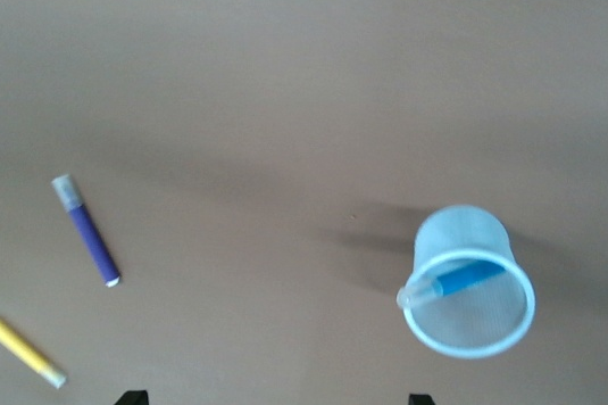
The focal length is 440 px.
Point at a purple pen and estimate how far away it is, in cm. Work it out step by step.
Location: (65, 188)
Opposite edges: (59, 176), (116, 284)
Apparent size = √((116 − 59)² + (284 − 176)²) = 122 px
True size ≈ 13.1 cm
Depth = focal length × true size / apparent size = 440 × 13.1 / 122 = 47.2 cm
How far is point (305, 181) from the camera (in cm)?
40.2
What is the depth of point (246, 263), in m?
0.458
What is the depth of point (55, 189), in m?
0.475
